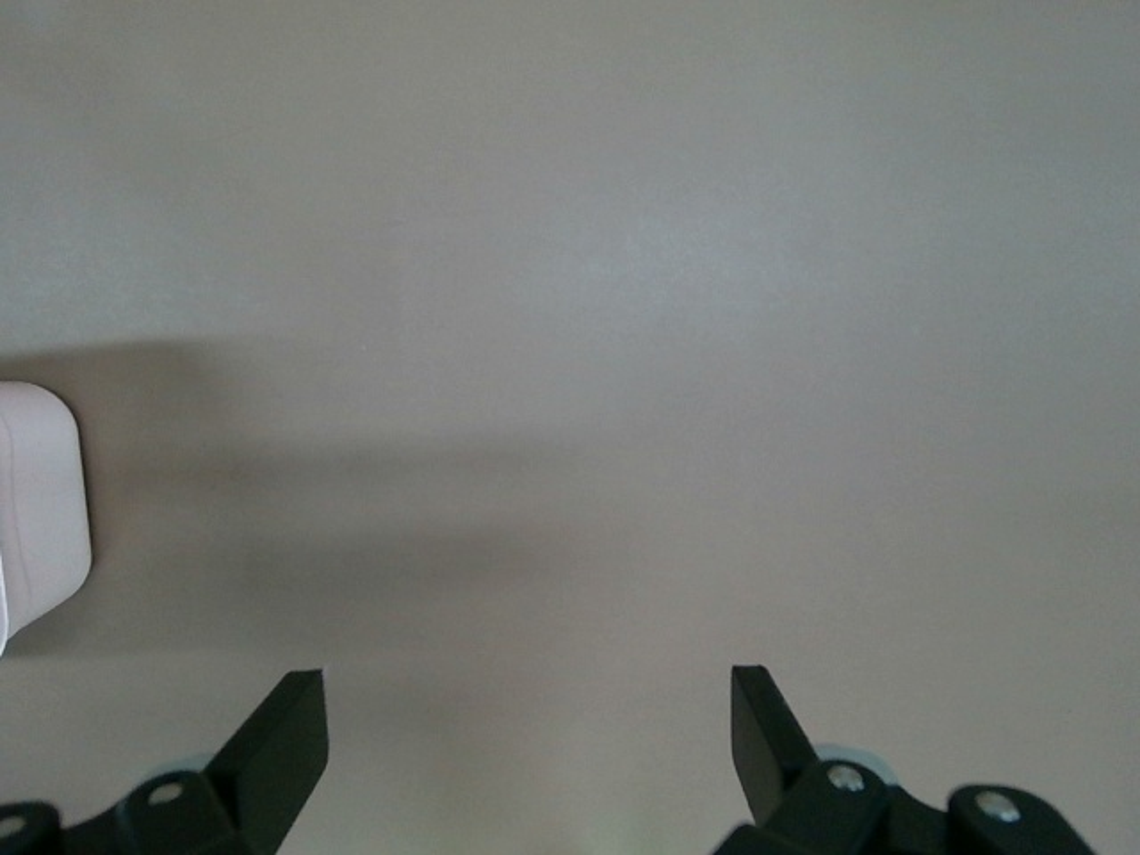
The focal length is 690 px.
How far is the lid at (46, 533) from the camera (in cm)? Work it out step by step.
Physical span ≈ 17.9 cm
Endpoints: (46, 390), (46, 613)
Span in pixels = 613 - 390 = 223 px
Depth = focal length * physical span / span in pixels = 690 * 17.9 / 223 = 55.4 cm
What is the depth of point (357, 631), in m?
0.62
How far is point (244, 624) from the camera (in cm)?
61.8
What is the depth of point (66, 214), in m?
0.57
